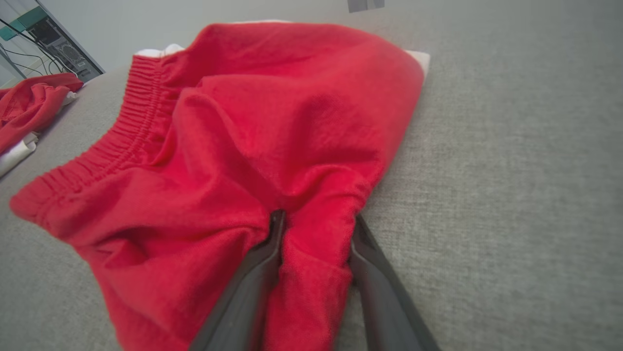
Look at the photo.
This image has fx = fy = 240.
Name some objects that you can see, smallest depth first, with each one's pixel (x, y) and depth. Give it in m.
- red cloth: [228, 130]; 0.094 m
- black electronic device: [58, 53]; 1.309 m

